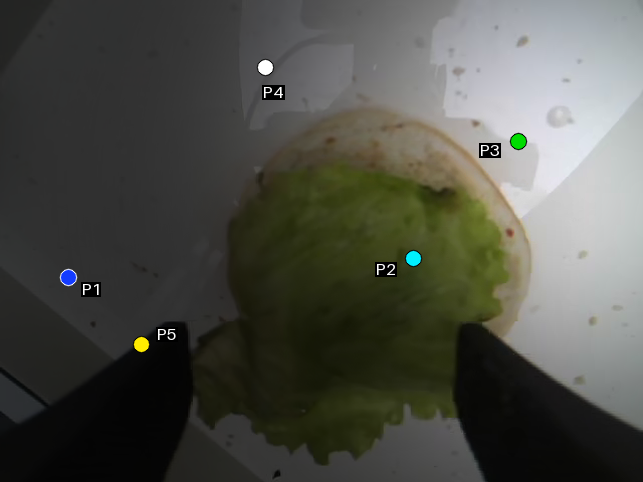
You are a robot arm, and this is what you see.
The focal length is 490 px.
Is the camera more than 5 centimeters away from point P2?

Yes

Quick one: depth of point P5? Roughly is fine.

10 centimeters

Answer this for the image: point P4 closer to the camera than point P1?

Yes

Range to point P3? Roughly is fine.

14 centimeters

